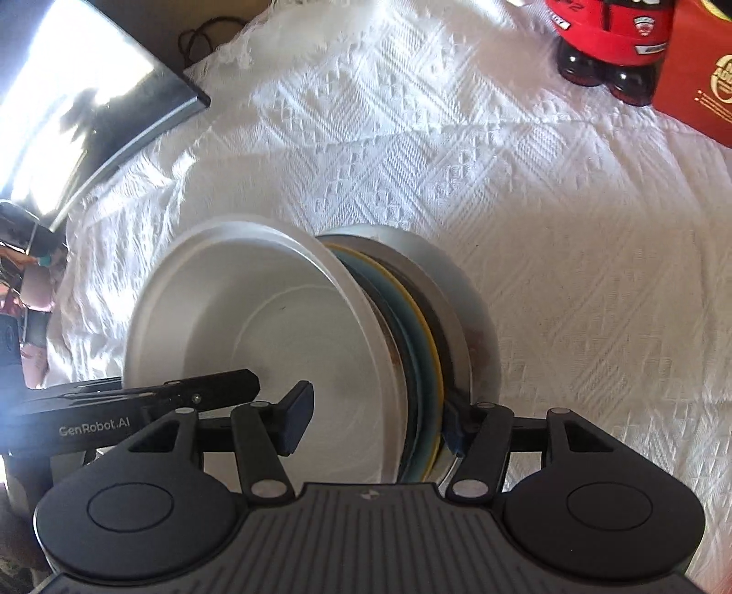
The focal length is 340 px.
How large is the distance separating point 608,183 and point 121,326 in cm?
56.6

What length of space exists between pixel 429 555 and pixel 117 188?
0.52m

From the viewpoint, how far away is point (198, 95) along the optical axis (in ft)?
0.79

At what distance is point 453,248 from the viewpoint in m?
0.23

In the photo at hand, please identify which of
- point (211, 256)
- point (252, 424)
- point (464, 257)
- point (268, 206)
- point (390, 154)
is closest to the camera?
point (252, 424)

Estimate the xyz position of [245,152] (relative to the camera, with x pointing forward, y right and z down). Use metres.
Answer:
(0.290, -0.121, -0.151)

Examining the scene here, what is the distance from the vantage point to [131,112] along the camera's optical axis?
254mm

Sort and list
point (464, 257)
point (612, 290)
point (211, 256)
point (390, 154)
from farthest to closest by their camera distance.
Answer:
point (390, 154), point (464, 257), point (612, 290), point (211, 256)

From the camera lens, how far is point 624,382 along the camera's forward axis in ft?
0.54

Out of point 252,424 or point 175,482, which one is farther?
point 252,424

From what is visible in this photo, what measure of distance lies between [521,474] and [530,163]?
0.674 ft

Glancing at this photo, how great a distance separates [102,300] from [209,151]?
32.6 cm

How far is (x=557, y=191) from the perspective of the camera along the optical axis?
0.20 m

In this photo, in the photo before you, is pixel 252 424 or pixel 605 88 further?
pixel 605 88

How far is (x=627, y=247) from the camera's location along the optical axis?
17.3cm

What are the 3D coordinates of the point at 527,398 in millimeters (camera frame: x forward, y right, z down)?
(190, 96, 55)

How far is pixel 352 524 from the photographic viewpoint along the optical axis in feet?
0.16

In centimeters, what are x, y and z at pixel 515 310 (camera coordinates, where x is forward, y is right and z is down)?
(20.2, 9.1, 0.1)

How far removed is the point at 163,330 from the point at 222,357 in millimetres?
32

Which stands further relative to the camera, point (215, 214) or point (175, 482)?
point (215, 214)

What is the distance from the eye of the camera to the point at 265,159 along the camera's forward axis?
0.29 metres

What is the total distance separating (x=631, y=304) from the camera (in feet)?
0.55

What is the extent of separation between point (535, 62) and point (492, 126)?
82 millimetres
